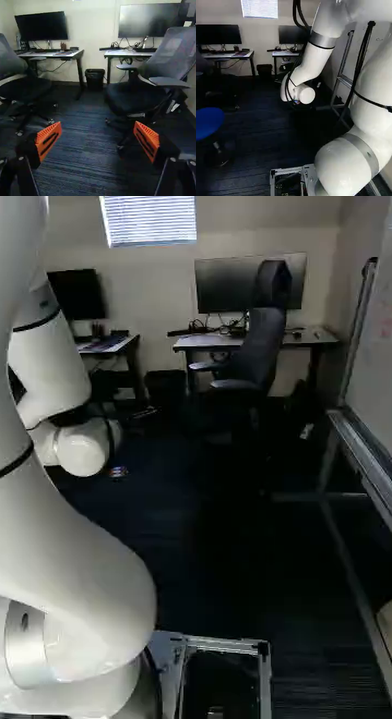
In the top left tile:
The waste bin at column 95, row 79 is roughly 0.32 m across.
